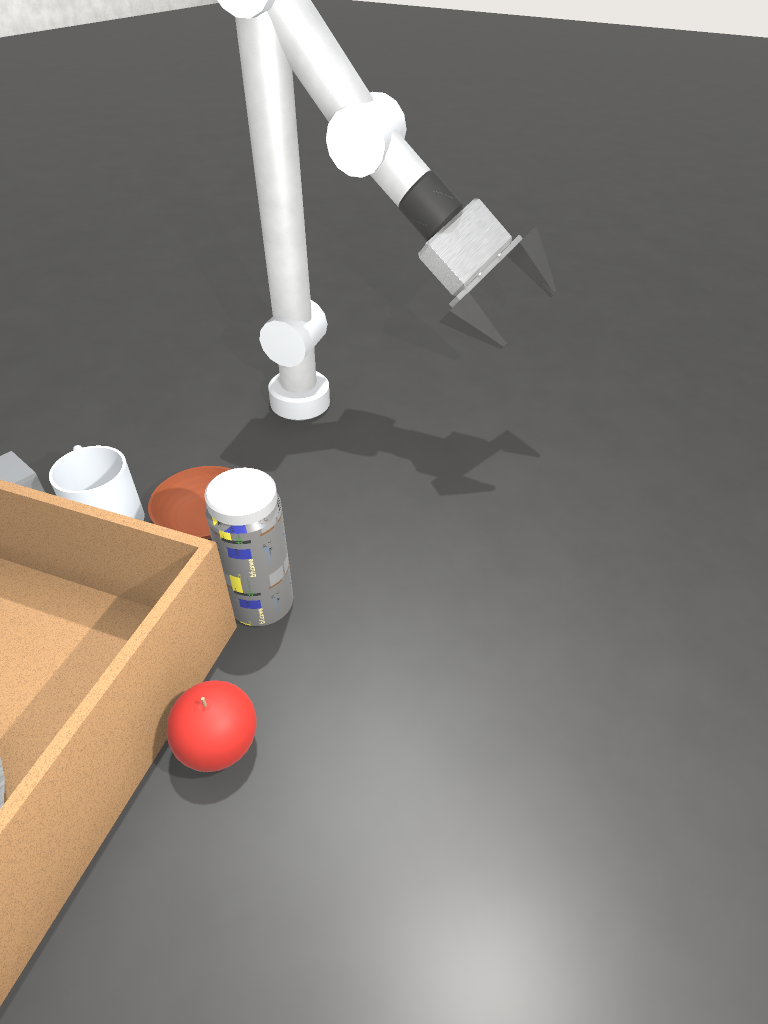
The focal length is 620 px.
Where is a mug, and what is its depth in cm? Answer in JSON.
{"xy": [94, 474], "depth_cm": 68.7}
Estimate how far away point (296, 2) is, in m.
0.545
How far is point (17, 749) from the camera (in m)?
0.506
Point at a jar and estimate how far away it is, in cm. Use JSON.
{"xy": [250, 544], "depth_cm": 51.4}
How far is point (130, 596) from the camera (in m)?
0.609
